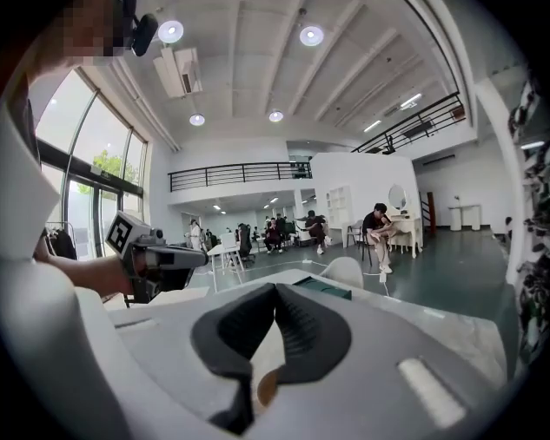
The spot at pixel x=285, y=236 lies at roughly 4.75 m from the camera.
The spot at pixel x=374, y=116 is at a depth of 4.98 m.
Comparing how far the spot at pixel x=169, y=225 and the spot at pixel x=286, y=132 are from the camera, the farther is the spot at pixel x=286, y=132.
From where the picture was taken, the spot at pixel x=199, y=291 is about 2.15 m away.
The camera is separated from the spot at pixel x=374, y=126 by 5.41 m.
